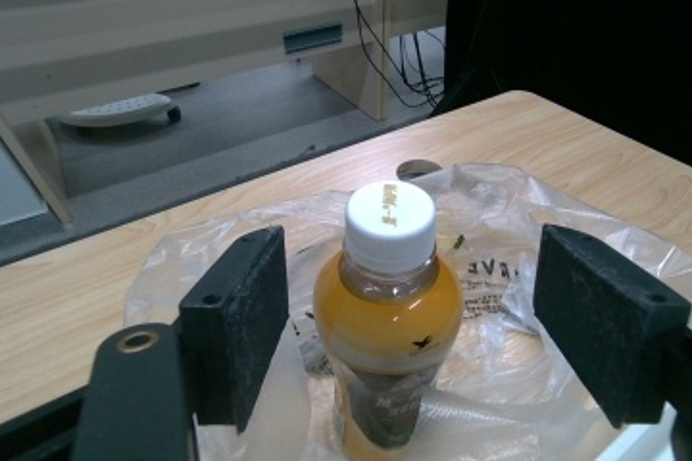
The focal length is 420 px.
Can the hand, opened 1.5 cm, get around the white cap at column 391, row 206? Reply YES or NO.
NO
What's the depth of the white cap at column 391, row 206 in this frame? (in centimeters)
approx. 13.4 cm
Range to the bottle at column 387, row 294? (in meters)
approx. 0.141 m
